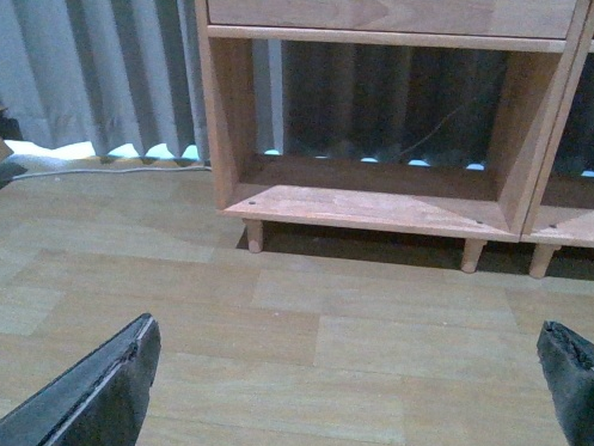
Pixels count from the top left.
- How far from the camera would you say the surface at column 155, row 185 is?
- Approximately 49.9 in.
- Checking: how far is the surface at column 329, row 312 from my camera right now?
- It's about 34.5 in away.
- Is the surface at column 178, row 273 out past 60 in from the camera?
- nope
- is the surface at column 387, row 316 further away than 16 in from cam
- yep
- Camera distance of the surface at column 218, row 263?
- The surface at column 218, row 263 sits about 39.2 in away.
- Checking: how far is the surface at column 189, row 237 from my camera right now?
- About 42.2 in from the camera.
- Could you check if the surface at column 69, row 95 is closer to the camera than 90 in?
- yep
